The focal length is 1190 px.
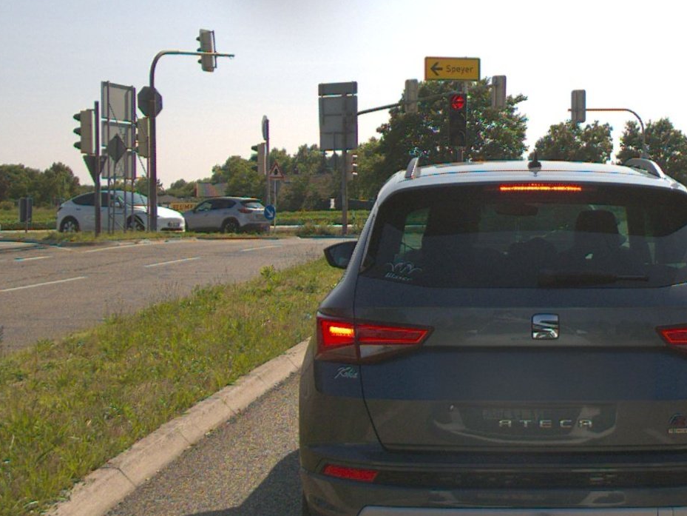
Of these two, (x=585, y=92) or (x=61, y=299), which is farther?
(x=585, y=92)

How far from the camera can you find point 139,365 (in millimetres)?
9541

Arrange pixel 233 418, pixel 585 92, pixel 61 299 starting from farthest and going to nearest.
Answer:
pixel 585 92
pixel 61 299
pixel 233 418

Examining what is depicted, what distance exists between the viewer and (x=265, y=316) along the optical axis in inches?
491

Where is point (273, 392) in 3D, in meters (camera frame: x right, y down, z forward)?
(-0.51, 0.95, 9.04)

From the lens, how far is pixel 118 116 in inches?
1409

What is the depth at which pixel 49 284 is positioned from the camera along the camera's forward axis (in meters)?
19.6

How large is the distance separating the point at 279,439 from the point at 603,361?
12.0ft

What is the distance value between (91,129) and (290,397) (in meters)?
25.9

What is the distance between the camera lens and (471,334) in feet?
13.1

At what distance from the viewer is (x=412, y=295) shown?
13.1ft

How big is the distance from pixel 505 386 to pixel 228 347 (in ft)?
20.6

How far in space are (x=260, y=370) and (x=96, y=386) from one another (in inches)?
57.7

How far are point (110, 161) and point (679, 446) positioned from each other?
32.4 meters

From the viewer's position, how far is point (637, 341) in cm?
392

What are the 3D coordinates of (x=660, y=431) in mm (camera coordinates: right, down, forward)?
(1034, 544, 3851)

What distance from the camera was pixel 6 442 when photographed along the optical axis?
652cm

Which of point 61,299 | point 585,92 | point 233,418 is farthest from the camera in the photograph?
point 585,92

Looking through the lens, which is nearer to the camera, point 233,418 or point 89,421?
point 89,421

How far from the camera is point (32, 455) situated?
6.26 metres

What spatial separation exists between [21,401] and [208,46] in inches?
1355

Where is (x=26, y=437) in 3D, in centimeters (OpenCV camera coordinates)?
(-162, 88, 652)

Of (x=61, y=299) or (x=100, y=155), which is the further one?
(x=100, y=155)
